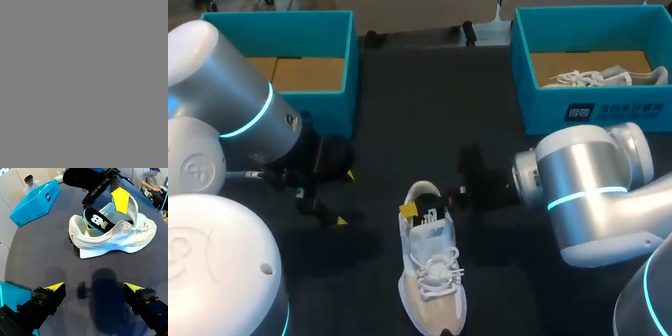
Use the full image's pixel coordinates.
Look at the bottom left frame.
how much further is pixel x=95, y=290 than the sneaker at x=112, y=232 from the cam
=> 4.8 cm
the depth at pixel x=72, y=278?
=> 23.5 cm
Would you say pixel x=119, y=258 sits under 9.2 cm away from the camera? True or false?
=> false
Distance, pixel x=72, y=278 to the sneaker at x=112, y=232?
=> 17.0 cm
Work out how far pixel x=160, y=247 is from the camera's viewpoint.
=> 20.4 cm
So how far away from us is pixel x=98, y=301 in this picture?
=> 19.2 cm
